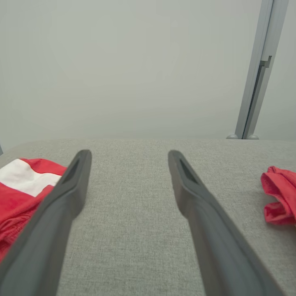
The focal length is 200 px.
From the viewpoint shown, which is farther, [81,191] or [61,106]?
[61,106]

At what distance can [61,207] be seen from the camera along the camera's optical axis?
72 mm

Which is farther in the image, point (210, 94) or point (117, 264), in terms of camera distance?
point (210, 94)

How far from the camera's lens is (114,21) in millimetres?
575

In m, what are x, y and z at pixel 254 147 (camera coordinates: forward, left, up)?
(0.402, -0.208, 0.001)

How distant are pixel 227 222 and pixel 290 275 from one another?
181 millimetres

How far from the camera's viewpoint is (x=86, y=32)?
1.940 ft

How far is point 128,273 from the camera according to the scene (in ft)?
0.616

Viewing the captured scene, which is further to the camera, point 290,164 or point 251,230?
point 290,164

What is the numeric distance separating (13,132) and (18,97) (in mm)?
167

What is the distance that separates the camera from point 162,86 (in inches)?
26.00

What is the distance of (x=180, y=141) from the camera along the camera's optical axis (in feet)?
1.408

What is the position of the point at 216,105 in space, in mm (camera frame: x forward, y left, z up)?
(682, -228, 143)

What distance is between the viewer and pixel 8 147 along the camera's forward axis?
82.2 cm

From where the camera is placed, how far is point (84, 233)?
8.84 inches

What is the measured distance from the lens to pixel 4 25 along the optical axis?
58.8 centimetres

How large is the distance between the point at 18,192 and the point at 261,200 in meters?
0.300

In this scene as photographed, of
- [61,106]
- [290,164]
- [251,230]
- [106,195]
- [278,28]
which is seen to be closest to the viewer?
[251,230]

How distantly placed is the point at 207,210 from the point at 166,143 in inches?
13.93

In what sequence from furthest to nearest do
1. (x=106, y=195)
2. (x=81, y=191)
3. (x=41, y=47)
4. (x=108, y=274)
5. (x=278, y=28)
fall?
(x=41, y=47) → (x=278, y=28) → (x=106, y=195) → (x=108, y=274) → (x=81, y=191)

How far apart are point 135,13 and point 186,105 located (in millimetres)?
318

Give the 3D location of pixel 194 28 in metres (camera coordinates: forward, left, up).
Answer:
(0.574, -0.135, 0.342)

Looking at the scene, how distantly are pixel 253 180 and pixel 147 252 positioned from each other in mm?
189
